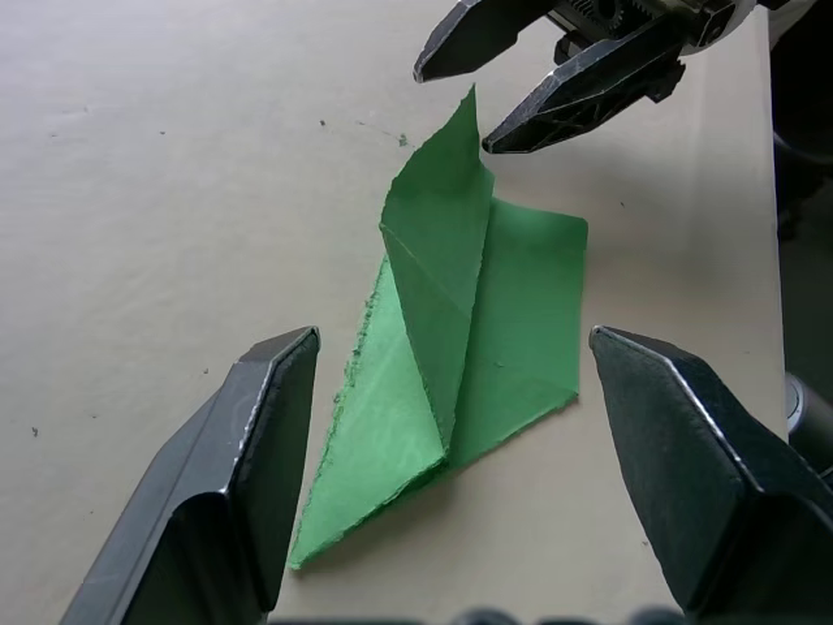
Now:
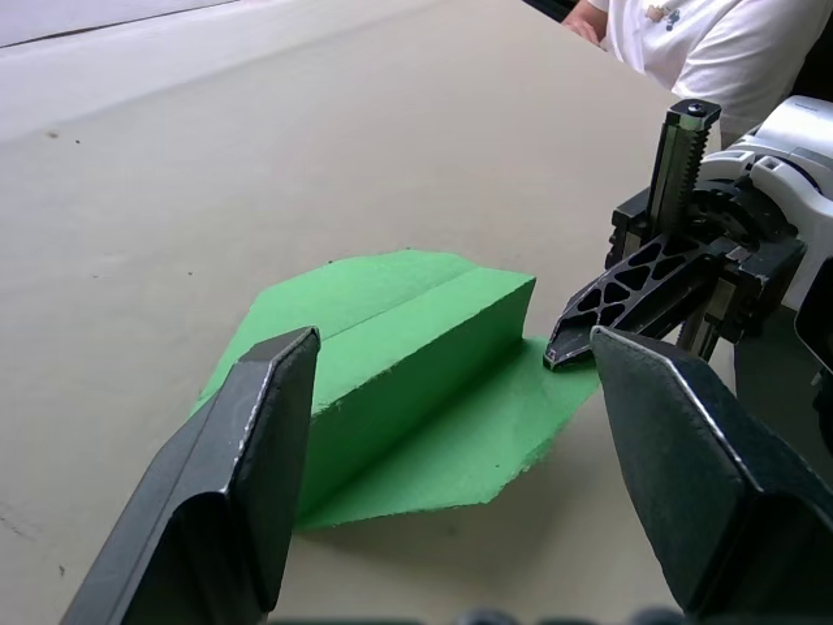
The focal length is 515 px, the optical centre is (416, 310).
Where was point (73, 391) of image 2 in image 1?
[30, 252]
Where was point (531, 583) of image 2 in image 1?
[548, 446]
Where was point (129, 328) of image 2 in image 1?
[90, 189]
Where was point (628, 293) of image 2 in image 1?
moved
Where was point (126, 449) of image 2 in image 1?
[94, 311]
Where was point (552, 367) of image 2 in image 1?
moved
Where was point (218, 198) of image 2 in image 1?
[186, 54]
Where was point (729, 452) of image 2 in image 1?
on the gripper
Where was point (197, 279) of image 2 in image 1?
[165, 138]
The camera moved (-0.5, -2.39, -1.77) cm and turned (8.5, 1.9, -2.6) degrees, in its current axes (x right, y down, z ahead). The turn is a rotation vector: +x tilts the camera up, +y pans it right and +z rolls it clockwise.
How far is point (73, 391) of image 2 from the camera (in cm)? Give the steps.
Match in image 1: (30, 252)
Lens distortion: small
With the camera's turn undone = (30, 252) rotated by (-8.5, -1.9, 2.6) degrees = (7, 310)
Parallax in y = 310 − 391 = -81 px
Pixels from centre = 310 − 310 = 0 px
Depth = (focal length × move down − pixels from centre × move ahead) / parallax = (515 × (-2.39) − 0 × (-1.77)) / (-81) = (-1230.85 − 0) / (-81) = -1230.85 / (-81) = 15.2 cm
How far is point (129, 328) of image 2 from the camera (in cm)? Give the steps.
Match in image 1: (90, 189)
Lens distortion: small
With the camera's turn undone = (90, 189) rotated by (-8.5, -1.9, 2.6) degrees = (78, 251)
Parallax in y = 251 − 328 = -77 px
Pixels from centre = 251 − 310 = -59 px
Depth = (focal length × move down − pixels from centre × move ahead) / parallax = (515 × (-2.39) − (-59) × (-1.77)) / (-77) = (-1230.85 − 104.43) / (-77) = -1335.28 / (-77) = 17.3 cm
